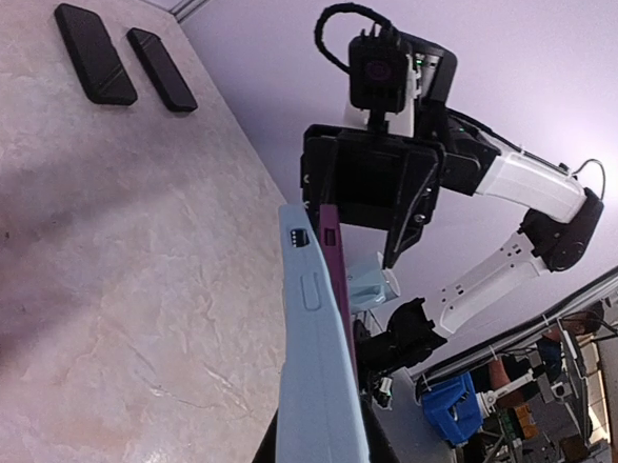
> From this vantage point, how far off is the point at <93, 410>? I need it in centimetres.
About 18.4 centimetres
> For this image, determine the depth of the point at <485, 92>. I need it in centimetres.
About 64.3 centimetres
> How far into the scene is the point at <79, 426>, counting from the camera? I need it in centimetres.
About 17.0 centimetres
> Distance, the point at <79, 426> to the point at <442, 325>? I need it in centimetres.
About 48.5 centimetres
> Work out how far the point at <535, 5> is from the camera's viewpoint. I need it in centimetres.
About 56.5 centimetres
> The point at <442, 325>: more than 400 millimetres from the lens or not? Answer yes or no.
Yes
